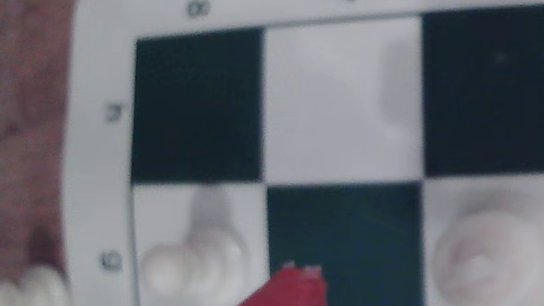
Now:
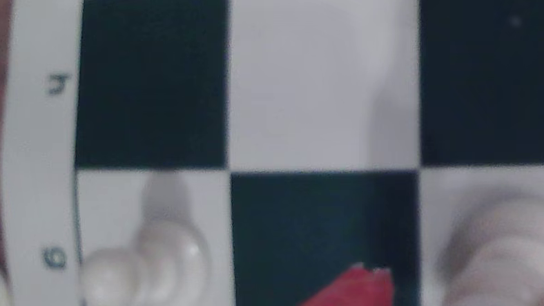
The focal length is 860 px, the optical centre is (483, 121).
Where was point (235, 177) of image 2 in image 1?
[270, 189]
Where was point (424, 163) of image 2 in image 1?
[427, 175]
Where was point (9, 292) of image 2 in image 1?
[68, 292]
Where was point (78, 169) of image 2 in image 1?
[133, 184]
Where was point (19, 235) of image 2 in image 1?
[79, 241]
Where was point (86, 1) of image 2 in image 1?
[139, 42]
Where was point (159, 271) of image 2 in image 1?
[205, 268]
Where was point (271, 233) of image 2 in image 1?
[301, 235]
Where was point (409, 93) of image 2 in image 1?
[414, 118]
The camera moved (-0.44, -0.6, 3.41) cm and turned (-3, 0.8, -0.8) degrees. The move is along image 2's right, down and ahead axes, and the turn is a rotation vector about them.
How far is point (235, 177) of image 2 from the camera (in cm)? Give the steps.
In image 1: (270, 189)
Lens distortion: too large to triangulate
Depth ≈ 15.8 cm
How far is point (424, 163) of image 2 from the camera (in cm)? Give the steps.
In image 1: (427, 175)
Lens distortion: small
Corrected for the turn = (427, 175) rotated by (3, -0.8, 0.8) degrees = (415, 129)
Parallax in y = 129 - 163 = -34 px
Pixels from centre = 129 - 121 = 8 px
Depth = (focal length * move down - pixels from centre * move ahead) / parallax = (860 * (-0.6) - 8 * 3.41) / (-34) = (-516 - 27.28) / (-34) = -543.28 / (-34) = 16.0 cm
